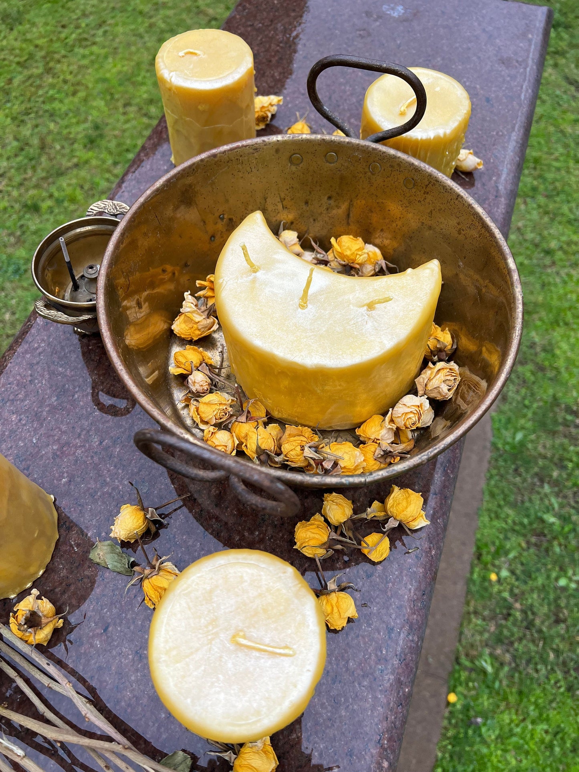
i wonder if the beeswax pillar candle located at column 319, row 330 is wider than 0.2 m
No

Let me know whether the tall pillar candle located at column 237, row 645 exceeds 0.1 m in width.
No

Any idea how wide the dried yellow rose bud located at column 35, row 620 is?
About 0.025 m

How far should the jaws open to grab the candle wick located at column 262, row 646?
About 0.003 m

